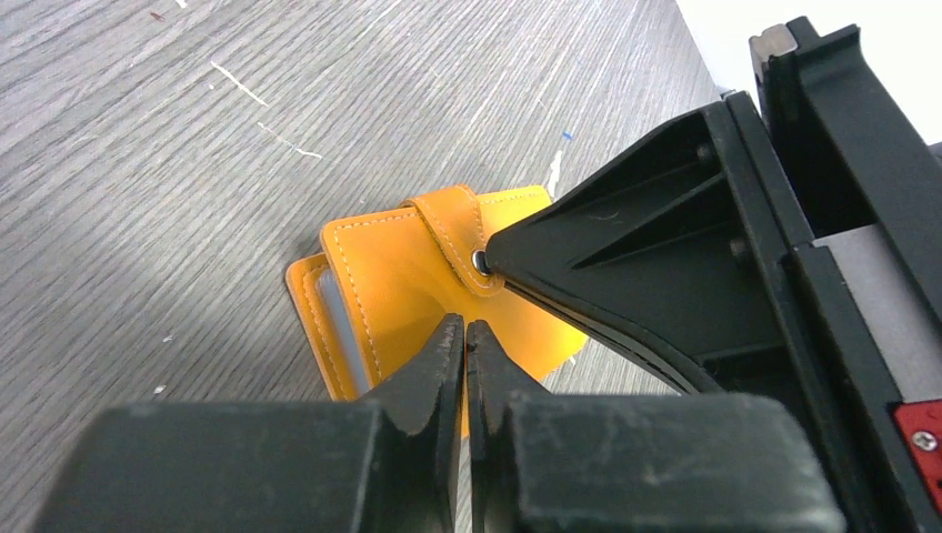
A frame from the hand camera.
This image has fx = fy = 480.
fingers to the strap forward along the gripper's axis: 1.4 inches
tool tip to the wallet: 1.1 inches
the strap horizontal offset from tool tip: left by 0.2 inches
